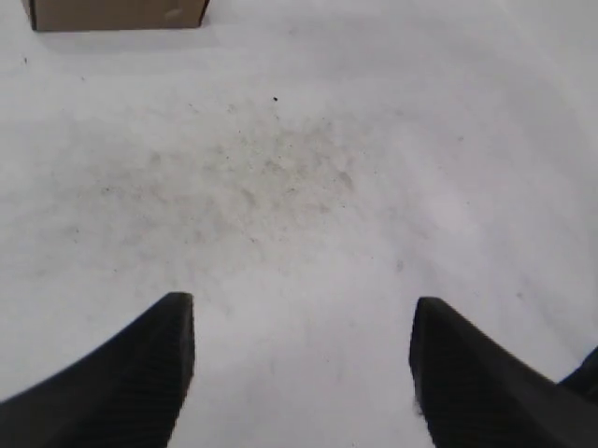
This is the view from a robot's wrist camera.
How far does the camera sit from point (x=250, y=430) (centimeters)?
The depth is 28.4 centimeters.
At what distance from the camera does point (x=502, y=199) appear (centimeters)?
Maybe 49.4 centimeters.
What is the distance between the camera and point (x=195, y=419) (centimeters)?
Depth: 27.5 centimeters.
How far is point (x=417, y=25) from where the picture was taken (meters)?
It's about 0.619 meters away.
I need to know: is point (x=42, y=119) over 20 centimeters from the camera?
Yes.
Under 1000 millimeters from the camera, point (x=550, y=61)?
Yes.
